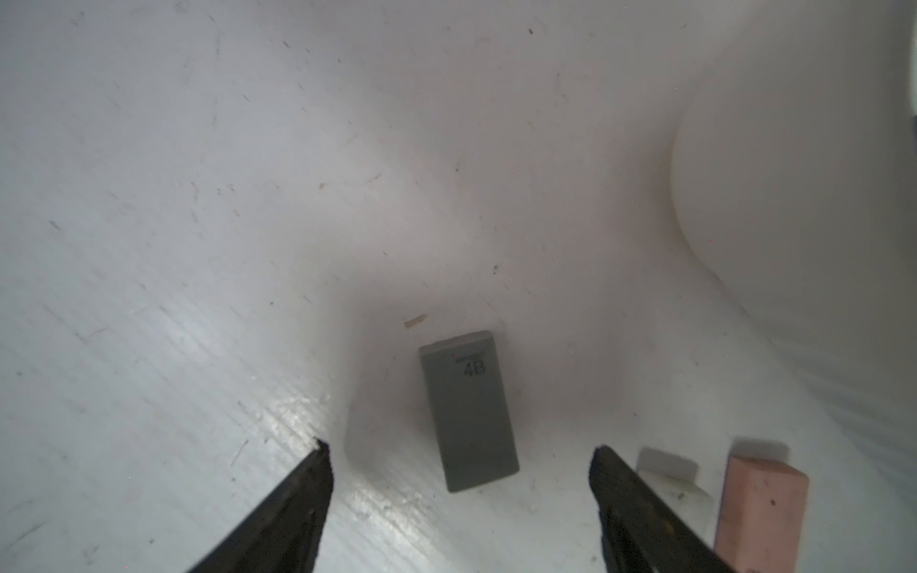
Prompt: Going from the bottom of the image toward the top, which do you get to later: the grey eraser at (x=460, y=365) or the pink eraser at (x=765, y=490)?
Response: The grey eraser

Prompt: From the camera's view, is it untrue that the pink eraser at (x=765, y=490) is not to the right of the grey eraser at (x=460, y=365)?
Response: Yes

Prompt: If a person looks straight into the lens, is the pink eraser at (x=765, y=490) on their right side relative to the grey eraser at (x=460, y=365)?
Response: No

